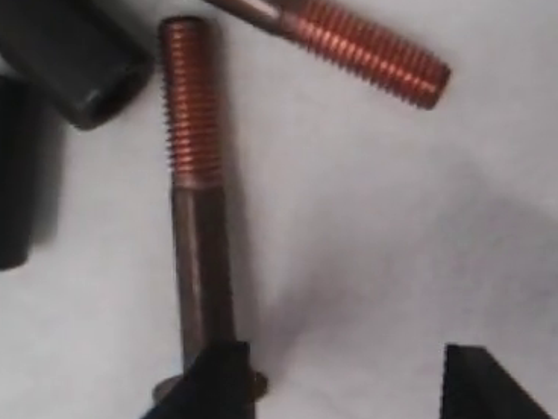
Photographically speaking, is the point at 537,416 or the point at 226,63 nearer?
the point at 537,416

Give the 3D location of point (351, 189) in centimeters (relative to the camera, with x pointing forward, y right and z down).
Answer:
(13.7, 1.3, -0.4)

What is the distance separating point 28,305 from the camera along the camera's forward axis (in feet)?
0.504

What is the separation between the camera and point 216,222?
0.132 metres

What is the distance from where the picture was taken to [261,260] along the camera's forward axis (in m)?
0.143

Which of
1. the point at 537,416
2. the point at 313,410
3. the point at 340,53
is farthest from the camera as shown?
the point at 313,410

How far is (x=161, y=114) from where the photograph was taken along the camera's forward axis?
0.141 meters

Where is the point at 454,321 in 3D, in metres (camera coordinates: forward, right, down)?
(0.138, 0.033, 0.021)

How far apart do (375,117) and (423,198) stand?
0.017 m

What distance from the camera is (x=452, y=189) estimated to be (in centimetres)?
13.3

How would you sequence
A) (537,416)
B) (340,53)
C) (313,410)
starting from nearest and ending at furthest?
1. (537,416)
2. (340,53)
3. (313,410)

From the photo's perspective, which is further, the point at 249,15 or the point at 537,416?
the point at 249,15

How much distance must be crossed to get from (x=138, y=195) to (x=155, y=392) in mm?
38

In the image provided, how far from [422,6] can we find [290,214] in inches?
1.74

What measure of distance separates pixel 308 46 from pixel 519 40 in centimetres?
3.6

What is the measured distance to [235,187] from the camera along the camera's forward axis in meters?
0.141

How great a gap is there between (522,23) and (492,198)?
0.031 metres

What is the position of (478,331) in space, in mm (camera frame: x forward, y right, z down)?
(137, 37, 23)

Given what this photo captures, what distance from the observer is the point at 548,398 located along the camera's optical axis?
0.137m

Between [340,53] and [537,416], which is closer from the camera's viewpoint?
[537,416]

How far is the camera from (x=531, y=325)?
135 millimetres

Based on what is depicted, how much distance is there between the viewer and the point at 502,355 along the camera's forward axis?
0.137 meters
